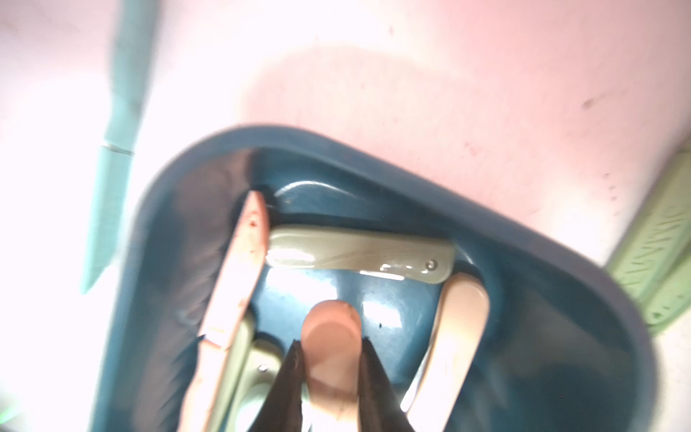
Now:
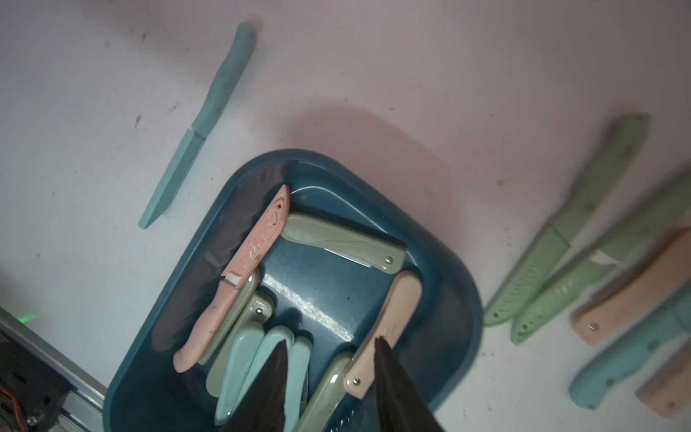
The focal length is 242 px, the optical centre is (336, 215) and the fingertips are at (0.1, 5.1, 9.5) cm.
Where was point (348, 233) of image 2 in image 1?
[361, 239]
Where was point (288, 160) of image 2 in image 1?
[248, 151]
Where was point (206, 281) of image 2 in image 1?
[183, 347]
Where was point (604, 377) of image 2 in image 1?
out of view
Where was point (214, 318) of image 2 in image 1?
[206, 392]
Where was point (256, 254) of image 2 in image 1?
[237, 299]
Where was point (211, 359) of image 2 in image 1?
out of view
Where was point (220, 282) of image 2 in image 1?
[199, 345]
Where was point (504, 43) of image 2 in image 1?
out of view
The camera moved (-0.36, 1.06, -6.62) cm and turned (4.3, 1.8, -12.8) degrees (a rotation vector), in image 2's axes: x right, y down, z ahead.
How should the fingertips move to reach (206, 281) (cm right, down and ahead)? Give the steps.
Match in image 1: (183, 347)
Lens distortion: small
Without the rotation = (183, 347) rotated by (-4.3, -1.8, 12.8) degrees = (136, 334)
Disparity in x = 136 − 206 = -70 px
Pixels from centre = 136 − 336 = -200 px
Depth = (focal length × move right − pixels from centre × move ahead) ÷ disparity = (242 × (-0.36) − (-200) × (-6.62)) ÷ (-70) = (-87.12 − 1324) ÷ (-70) = -1411.12 ÷ (-70) = 20.2 cm
Right of the camera ≈ -10.8 cm
Down from the camera ≈ 5.1 cm
Offset = (right, down, depth) − fingertips = (-10.8, 5.1, 20.2) − (0.1, 5.1, 9.5) = (-10.9, 0.0, 10.7) cm
Is that point where the fingertips would close? no
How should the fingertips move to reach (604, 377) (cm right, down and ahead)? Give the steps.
Match in image 1: out of view, so can't triangulate
Depth by eye ≈ 18.4 cm
Right of the camera ≈ 20.5 cm
Down from the camera ≈ 11.4 cm
Offset = (right, down, depth) − fingertips = (20.5, 11.4, 18.4) − (0.1, 5.1, 9.5) = (20.4, 6.3, 8.9) cm
Is that point where the fingertips would close? no
